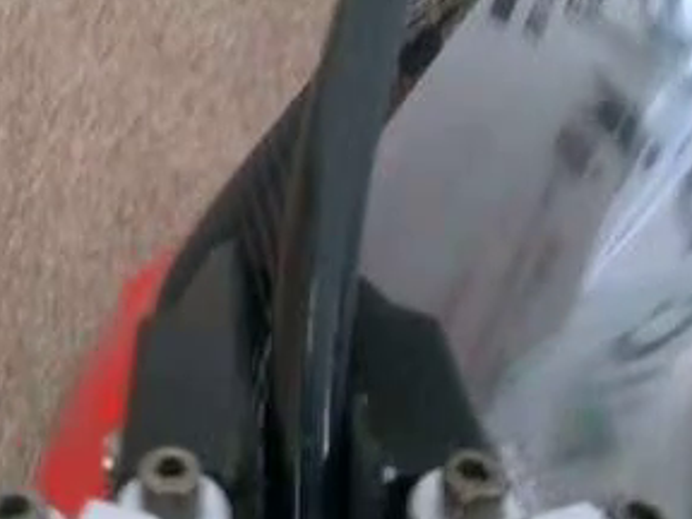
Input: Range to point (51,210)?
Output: 33.4 centimeters
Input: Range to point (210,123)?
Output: 39.1 centimeters
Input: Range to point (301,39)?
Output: 43.5 centimeters
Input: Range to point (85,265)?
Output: 33.8 centimeters
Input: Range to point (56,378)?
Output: 32.1 centimeters
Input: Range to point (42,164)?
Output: 33.5 centimeters
